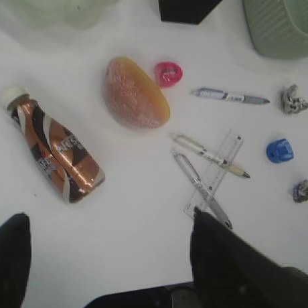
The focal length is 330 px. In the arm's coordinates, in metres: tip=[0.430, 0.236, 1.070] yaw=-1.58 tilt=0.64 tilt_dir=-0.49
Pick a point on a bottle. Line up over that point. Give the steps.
Bottle: pixel (56, 151)
Spot straight below the gripper: (26, 217)
Offset right in the image ≈ 0.024 m
Offset up in the image ≈ 0.076 m
Image right, in the arm's axes = (cos(yaw), sin(yaw)) = (cos(-1.58), sin(-1.58)) = (-0.009, -1.000)
Image up, in the arm's axes = (-sin(yaw), cos(yaw)) = (1.000, -0.009)
Move = offset right × image right + offset up × image up = 0.024 × (-0.009, -1.000) + 0.076 × (1.000, -0.009) = (0.076, -0.025) m
Target = tip + move = (0.430, 0.236) + (0.076, -0.025) = (0.506, 0.211) m
Distance to move = √(0.076² + (-0.025)²) = 0.080 m
Lined up already (within 0.02 m)? 0.080 ≥ 0.02, so no
